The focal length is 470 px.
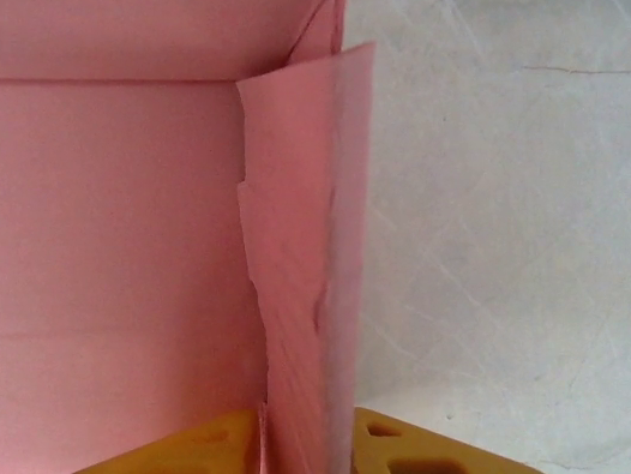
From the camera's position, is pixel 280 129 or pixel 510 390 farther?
pixel 510 390

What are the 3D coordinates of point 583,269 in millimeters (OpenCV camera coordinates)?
(60, 7, 107)

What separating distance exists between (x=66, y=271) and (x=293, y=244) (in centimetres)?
4.4

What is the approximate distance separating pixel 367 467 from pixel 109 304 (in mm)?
53

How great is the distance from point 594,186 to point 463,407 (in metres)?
0.06

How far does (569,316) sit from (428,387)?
36mm

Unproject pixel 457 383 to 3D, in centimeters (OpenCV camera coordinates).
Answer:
(3.2, 3.3, 10.7)

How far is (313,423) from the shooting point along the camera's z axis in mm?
65

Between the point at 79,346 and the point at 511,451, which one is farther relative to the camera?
the point at 511,451

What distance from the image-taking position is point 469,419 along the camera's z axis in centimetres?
11.0

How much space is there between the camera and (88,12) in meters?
0.07

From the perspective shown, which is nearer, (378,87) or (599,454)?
(378,87)

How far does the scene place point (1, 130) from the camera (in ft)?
0.24

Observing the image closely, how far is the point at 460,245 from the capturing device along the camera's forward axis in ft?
0.32

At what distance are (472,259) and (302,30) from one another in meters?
0.06

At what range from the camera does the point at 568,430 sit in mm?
119

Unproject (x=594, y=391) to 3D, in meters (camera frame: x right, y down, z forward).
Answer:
(0.069, 0.038, 0.118)

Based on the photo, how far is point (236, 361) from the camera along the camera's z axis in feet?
0.30

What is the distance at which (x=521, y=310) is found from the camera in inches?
4.16

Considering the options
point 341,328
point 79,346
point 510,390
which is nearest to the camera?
point 341,328

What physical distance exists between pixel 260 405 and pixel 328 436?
3.7 cm

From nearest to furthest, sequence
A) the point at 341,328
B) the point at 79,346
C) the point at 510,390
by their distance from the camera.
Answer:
the point at 341,328
the point at 79,346
the point at 510,390

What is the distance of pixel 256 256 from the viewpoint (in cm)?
8.4
